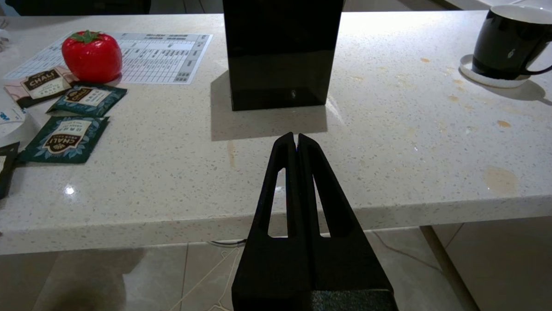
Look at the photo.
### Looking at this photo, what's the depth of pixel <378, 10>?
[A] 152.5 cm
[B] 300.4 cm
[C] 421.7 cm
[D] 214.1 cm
A

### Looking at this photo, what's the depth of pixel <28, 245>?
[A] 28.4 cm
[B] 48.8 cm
A

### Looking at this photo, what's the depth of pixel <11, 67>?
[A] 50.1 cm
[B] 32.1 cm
A

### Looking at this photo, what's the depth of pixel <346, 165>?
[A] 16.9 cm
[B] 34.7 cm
B

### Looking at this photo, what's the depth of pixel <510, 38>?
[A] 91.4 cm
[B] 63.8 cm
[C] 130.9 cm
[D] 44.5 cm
D

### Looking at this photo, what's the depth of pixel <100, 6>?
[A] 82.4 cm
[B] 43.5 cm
A

